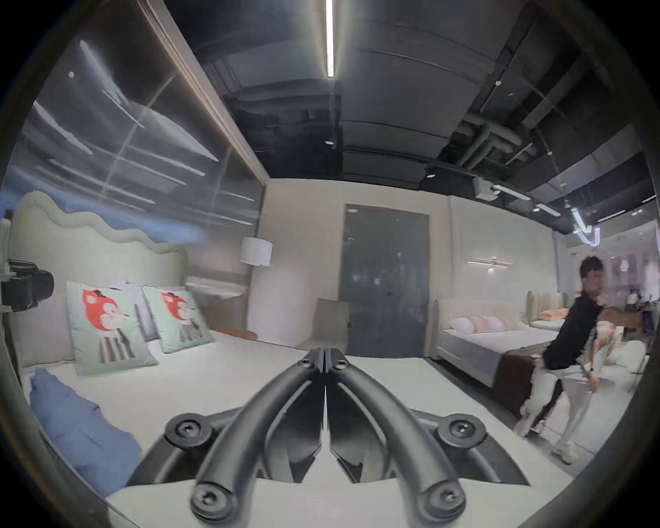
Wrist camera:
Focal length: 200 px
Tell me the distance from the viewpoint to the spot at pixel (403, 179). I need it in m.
2.9 meters
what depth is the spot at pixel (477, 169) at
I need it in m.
2.9 meters
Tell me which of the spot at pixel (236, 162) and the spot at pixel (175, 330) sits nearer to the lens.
the spot at pixel (175, 330)
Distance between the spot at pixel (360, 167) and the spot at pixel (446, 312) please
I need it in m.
2.5 meters
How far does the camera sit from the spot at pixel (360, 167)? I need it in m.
2.7 meters
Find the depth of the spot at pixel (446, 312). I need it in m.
2.5 meters
